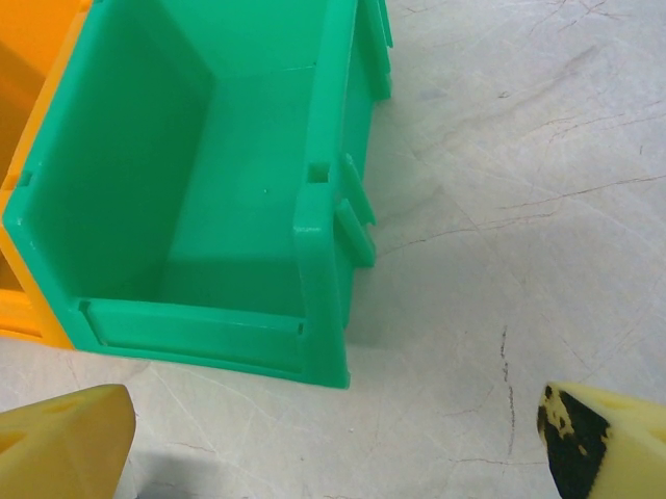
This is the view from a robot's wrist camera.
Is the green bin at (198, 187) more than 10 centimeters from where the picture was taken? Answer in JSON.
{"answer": true}
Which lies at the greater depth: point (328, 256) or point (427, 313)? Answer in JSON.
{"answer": "point (427, 313)"}
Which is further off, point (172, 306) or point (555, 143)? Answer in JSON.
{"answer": "point (555, 143)"}
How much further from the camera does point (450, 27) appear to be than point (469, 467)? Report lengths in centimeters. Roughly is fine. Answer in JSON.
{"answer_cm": 7}
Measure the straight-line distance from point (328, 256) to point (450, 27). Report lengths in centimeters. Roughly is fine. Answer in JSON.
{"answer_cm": 17}
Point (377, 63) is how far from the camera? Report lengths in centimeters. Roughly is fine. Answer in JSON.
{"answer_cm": 18}
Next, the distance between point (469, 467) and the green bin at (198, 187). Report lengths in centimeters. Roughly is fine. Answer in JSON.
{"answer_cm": 18}
